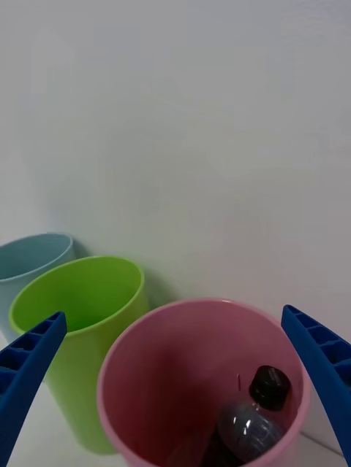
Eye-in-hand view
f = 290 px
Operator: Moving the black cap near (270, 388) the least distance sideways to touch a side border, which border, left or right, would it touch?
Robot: Right.
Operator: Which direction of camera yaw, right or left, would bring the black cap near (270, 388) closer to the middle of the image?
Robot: Right.
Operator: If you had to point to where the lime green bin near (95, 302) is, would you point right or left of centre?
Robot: Left.
